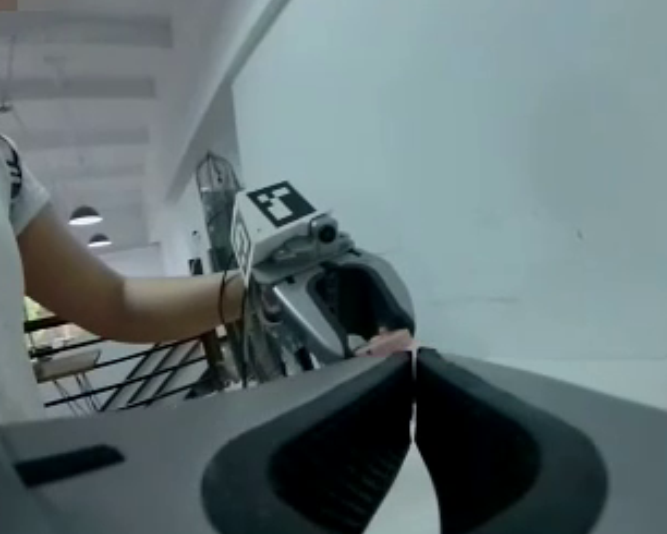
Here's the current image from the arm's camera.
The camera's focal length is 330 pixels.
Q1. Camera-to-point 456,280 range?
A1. 762 mm

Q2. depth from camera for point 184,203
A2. 3236 mm

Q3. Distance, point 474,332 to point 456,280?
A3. 136 mm

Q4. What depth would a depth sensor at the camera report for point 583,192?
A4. 457 mm

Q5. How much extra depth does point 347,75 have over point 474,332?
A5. 144 mm

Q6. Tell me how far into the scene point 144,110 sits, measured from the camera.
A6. 3792 mm

